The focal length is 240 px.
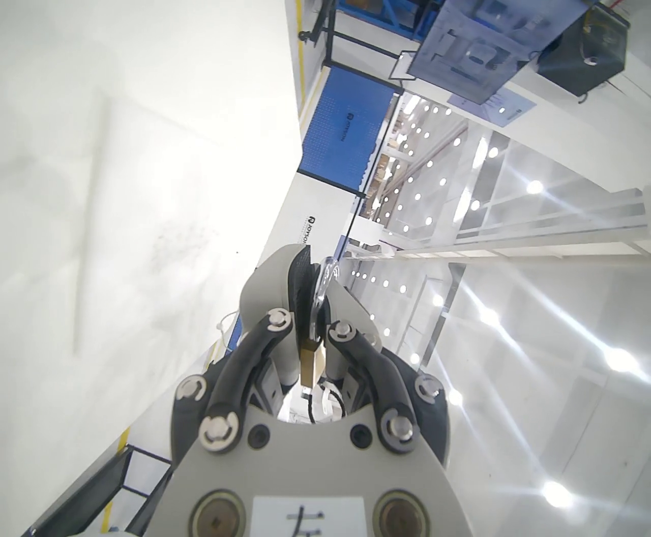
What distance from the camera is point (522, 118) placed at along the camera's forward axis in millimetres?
2871

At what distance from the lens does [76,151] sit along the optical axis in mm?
125

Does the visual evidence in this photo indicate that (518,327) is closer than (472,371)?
Yes

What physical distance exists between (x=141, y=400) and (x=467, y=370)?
765.7 cm

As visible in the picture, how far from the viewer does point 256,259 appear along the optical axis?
0.737 m

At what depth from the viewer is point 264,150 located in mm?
406

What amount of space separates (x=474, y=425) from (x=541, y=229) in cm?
489.9

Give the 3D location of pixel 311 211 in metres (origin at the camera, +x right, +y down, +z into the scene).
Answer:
(-0.070, -0.786, 3.342)

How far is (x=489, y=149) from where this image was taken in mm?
5802

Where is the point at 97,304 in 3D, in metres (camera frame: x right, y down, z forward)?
(-0.177, 0.029, 0.188)

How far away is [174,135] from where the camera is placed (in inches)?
7.58

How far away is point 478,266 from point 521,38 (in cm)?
609.8

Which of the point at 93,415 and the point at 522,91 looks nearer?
the point at 93,415

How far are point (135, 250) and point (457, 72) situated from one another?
2.990 meters

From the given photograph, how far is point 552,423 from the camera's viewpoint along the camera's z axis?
174.87 inches

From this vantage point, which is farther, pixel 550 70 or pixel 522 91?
pixel 522 91

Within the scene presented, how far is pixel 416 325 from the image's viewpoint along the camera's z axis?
7.352m

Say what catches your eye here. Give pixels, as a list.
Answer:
- steel shackle (326, 277)
